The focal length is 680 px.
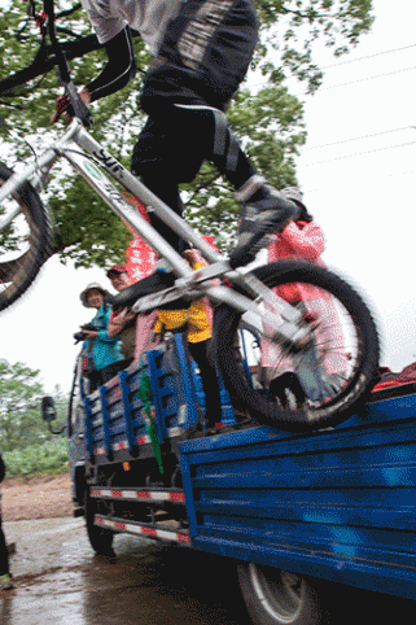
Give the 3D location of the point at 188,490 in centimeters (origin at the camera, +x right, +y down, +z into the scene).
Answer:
(-13, 113, 423)

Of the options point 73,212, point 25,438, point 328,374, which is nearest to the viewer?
point 328,374

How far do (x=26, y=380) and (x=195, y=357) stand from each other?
37.5 metres

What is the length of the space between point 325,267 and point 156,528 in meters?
2.97

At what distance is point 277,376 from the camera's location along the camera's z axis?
9.49ft

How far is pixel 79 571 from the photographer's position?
7.20 metres

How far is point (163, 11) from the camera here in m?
2.85

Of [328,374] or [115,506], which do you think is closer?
[328,374]

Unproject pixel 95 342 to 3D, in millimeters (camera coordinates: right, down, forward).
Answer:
(-1223, 336, 7237)

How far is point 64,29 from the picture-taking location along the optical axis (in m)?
10.00

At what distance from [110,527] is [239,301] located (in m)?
4.39

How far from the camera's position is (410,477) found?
2389mm

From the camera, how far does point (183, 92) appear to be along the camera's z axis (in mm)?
2746

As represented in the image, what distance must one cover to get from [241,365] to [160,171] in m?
0.91

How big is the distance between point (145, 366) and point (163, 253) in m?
2.49

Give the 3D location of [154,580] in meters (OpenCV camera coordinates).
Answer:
(-0.50, 2.50, 6.17)

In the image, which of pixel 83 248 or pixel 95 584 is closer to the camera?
pixel 95 584

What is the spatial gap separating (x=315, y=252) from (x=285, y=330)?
4.58 feet

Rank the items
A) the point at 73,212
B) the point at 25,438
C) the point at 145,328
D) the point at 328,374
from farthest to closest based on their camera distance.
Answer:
the point at 25,438
the point at 73,212
the point at 145,328
the point at 328,374

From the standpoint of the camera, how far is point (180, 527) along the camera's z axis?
16.5 ft

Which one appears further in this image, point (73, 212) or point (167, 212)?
point (73, 212)

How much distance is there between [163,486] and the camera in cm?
517

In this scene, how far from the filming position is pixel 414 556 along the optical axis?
2.37m
